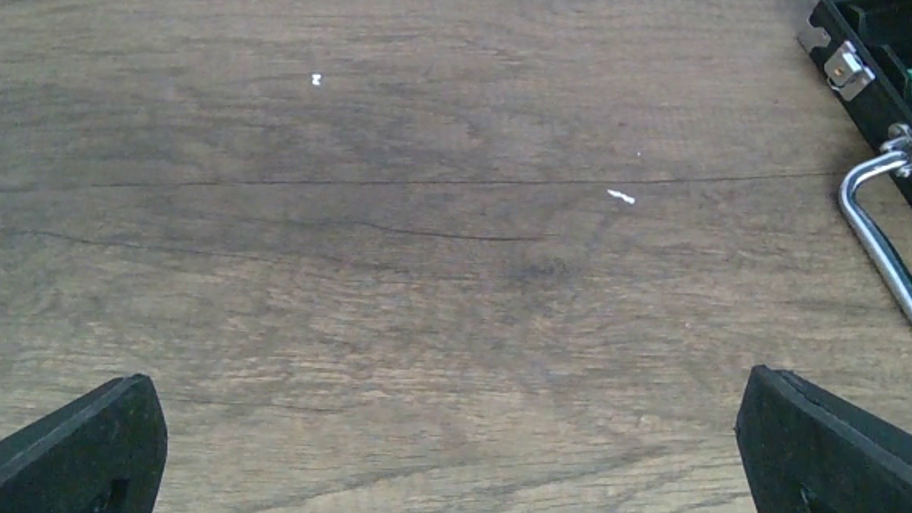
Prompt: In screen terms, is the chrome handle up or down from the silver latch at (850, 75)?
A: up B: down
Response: B

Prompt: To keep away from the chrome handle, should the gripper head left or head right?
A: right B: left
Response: B

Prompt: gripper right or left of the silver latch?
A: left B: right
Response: A

